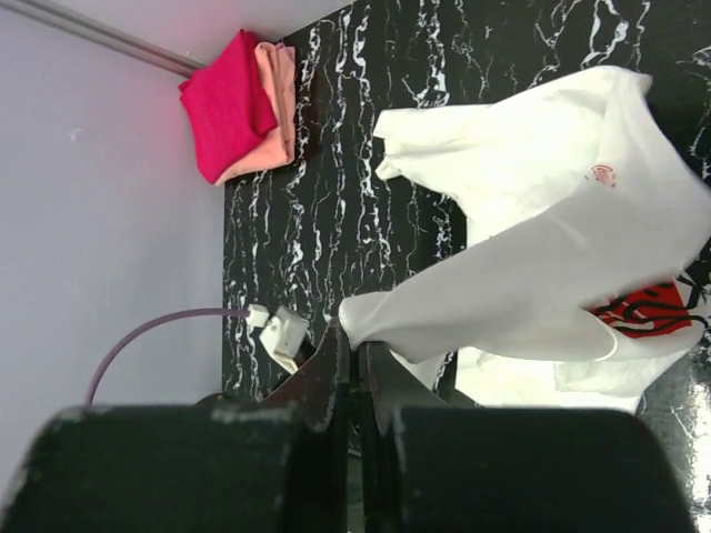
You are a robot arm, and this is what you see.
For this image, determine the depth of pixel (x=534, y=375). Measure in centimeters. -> Approx. 51.4 centimeters.
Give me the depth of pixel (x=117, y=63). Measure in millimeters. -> Approx. 813 millimeters.
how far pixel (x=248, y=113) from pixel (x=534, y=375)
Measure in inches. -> Approx. 23.9 inches.
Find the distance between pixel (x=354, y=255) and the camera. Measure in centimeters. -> Approx. 69.9 centimeters.
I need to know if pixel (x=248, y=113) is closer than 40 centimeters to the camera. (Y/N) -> N.
